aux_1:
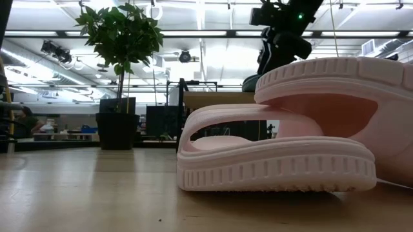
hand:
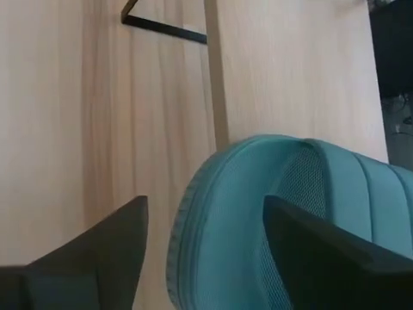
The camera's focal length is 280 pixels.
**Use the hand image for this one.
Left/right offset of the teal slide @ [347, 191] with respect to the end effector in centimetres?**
right: 6.0cm

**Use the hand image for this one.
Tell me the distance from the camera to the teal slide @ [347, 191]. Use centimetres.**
around 11.9cm

